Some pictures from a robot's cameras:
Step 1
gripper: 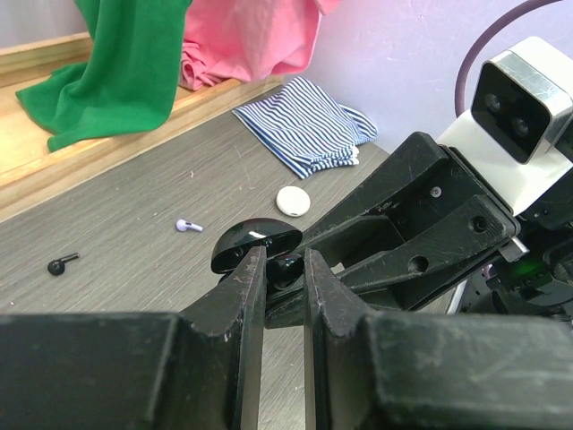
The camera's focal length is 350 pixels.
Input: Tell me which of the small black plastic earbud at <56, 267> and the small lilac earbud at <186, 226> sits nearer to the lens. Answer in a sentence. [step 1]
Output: That would be the small black plastic earbud.
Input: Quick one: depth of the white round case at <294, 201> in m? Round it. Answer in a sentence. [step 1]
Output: That's 0.51 m.
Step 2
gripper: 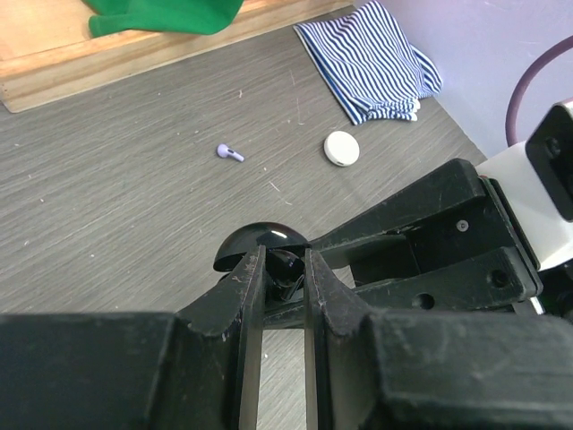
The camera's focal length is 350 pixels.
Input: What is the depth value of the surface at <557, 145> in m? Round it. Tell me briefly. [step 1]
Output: Maybe 0.15 m.
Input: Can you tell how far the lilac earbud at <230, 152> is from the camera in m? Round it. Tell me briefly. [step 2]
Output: Maybe 0.40 m.
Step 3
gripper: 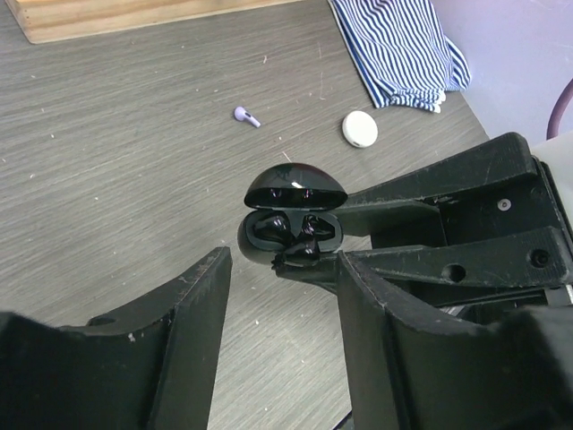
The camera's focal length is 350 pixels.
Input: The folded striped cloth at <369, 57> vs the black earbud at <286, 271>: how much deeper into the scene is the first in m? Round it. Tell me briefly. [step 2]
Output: Around 0.40 m deeper.
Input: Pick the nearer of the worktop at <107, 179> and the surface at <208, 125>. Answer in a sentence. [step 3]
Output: The closer one is the worktop at <107, 179>.
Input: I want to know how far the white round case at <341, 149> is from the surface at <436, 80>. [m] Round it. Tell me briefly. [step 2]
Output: Best guess: 0.33 m.
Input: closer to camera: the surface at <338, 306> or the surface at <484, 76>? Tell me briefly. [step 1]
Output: Closer: the surface at <338, 306>
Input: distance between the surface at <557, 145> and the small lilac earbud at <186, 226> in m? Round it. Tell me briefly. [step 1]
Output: Around 0.38 m.
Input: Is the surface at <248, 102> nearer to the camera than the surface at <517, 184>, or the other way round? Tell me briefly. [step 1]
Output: The surface at <517, 184>, I think.
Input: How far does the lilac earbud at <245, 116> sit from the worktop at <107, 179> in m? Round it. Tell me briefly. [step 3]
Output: 0.16 m
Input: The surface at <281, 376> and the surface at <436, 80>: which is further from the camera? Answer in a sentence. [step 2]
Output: The surface at <436, 80> is the more distant one.
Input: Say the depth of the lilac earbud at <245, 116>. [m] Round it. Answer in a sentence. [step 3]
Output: Its depth is about 0.39 m.
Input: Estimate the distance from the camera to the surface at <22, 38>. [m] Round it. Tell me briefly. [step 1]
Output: About 0.53 m.
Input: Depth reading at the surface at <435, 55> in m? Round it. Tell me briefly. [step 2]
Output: Looks like 0.65 m.
